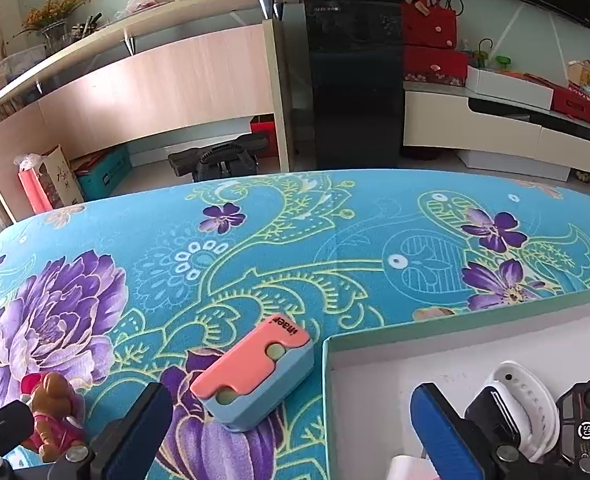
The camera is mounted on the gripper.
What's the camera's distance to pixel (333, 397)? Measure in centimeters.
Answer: Roughly 15.8 cm
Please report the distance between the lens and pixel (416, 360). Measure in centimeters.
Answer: Roughly 17.0 cm
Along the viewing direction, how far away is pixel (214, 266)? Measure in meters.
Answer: Roughly 0.246 m
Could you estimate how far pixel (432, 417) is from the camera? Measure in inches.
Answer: Roughly 3.4 in
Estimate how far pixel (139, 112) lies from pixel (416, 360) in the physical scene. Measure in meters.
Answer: Roughly 1.492 m
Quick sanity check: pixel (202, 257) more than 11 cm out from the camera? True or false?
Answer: True
